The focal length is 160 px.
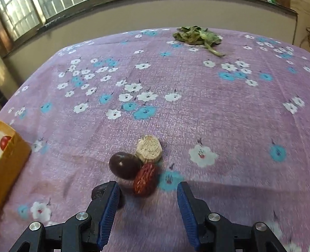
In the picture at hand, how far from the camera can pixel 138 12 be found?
2.938 feet

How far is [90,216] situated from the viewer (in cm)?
7.1

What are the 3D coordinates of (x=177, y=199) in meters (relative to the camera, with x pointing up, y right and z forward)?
(-0.055, 0.017, 0.113)

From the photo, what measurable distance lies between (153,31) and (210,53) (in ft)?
0.659

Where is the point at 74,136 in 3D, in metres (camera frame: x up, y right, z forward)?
(-0.012, -0.102, 0.188)

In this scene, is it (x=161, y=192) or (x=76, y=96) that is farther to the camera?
(x=76, y=96)

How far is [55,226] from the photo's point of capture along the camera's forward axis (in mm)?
62

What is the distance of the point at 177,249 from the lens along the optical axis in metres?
0.096

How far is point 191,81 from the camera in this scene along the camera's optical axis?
22.7 centimetres

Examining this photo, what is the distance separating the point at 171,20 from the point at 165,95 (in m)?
0.963

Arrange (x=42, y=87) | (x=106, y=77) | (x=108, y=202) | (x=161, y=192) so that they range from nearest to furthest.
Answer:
(x=108, y=202) → (x=161, y=192) → (x=106, y=77) → (x=42, y=87)

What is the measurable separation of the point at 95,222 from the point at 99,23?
126.8 cm

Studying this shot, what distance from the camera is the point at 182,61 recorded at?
0.887 feet

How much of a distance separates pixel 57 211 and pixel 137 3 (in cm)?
115.0

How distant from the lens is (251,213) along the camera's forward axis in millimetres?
103

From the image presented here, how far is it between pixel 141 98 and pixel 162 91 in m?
0.030

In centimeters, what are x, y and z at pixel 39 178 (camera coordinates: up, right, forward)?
(-5.9, -13.8, 15.2)

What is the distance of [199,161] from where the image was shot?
14.4 centimetres

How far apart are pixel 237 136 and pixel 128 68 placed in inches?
8.53

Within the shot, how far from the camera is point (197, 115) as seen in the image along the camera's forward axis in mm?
181

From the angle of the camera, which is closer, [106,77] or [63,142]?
[63,142]

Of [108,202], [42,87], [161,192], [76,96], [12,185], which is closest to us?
[108,202]
